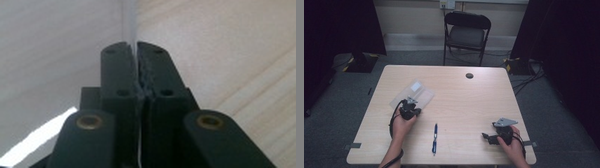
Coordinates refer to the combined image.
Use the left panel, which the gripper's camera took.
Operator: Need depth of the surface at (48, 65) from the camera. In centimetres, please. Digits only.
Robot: 12
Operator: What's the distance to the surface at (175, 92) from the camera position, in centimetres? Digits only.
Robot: 8
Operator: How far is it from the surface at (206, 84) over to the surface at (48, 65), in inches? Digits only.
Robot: 2
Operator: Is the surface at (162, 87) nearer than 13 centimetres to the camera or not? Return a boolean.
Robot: true
